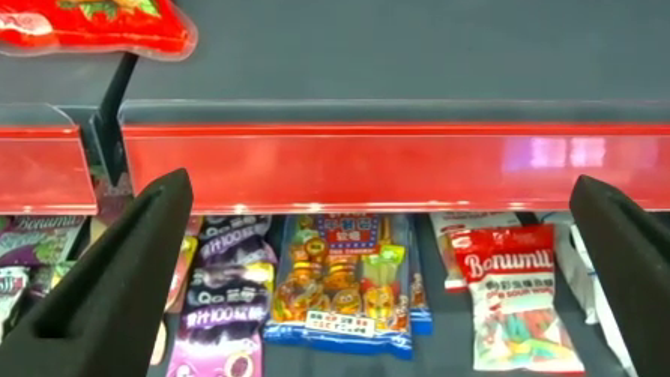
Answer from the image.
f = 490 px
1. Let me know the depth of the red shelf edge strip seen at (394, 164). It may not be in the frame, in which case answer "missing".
20.9 cm
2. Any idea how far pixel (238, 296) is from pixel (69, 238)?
24.6 cm
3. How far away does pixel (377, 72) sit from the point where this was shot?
21.7 cm
